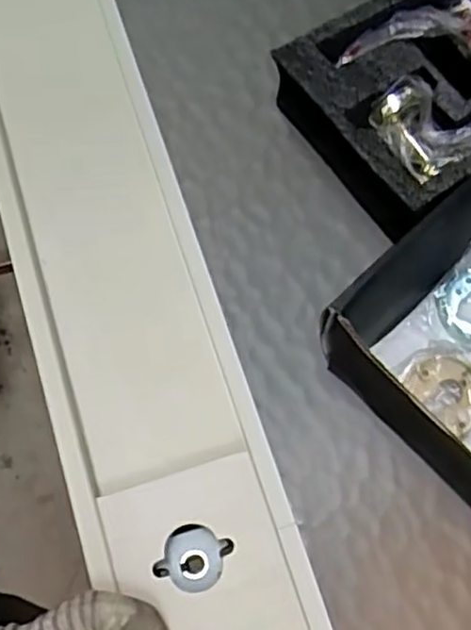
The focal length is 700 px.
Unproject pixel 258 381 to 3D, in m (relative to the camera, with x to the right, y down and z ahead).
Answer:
(0.015, 0.043, 0.445)

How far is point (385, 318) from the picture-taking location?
431 millimetres

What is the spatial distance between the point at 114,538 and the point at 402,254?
228 mm

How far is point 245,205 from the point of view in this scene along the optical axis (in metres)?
0.503

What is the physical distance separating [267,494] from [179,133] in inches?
11.24

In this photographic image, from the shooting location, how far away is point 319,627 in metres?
0.361

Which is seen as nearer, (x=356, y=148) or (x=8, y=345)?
(x=356, y=148)

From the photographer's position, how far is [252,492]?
0.396 m

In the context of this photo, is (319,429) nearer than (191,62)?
Yes

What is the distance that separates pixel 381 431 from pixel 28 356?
1127mm

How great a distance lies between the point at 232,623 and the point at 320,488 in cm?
9.5

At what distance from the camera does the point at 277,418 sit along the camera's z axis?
0.433m

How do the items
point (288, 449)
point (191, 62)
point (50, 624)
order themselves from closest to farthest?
point (50, 624), point (288, 449), point (191, 62)

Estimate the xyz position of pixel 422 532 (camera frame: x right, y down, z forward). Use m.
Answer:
(0.112, 0.130, 0.401)

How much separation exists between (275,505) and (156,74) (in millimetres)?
350

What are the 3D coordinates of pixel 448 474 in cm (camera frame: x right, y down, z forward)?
(12.9, 9.6, 40.5)

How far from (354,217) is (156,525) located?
25.6 cm

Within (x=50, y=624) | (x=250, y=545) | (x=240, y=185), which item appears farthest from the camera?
(x=240, y=185)

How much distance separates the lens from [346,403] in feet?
1.433

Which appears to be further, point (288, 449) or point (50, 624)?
point (288, 449)

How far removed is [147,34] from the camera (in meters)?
0.586

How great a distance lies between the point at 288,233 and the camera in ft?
1.603

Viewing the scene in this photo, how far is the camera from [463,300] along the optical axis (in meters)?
0.445
